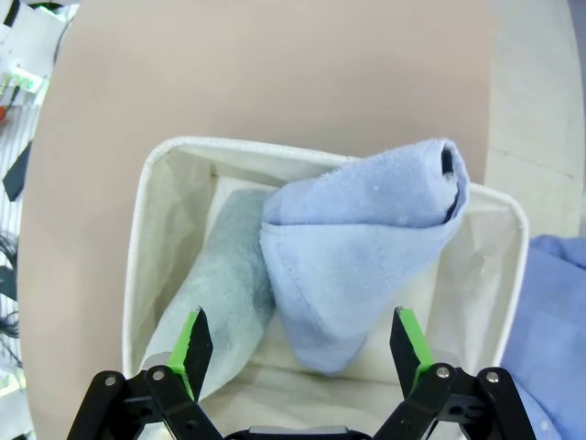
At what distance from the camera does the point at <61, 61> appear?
It's 14 inches away.
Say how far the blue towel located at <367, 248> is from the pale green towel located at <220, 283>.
Around 5 inches, point to point.
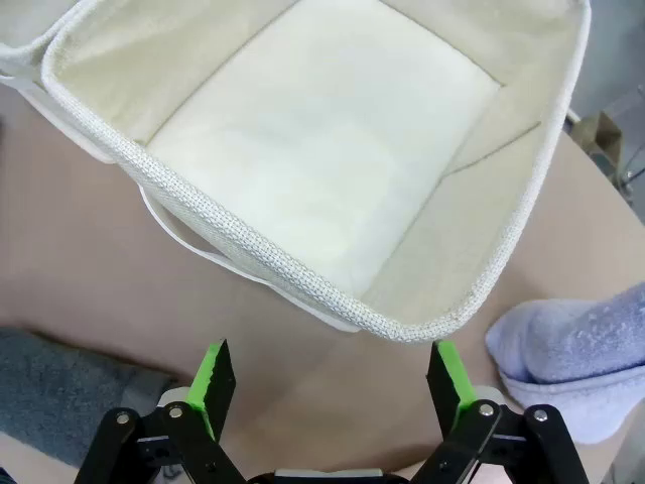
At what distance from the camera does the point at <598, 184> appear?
It's 12 inches away.
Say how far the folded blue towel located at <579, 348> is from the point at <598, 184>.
Around 10 inches, point to point.
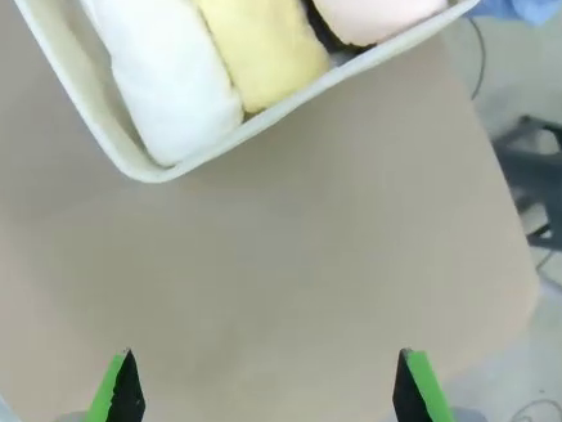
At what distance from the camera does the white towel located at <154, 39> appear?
It's 12 inches away.
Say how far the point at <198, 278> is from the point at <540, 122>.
Around 54 inches, point to point.
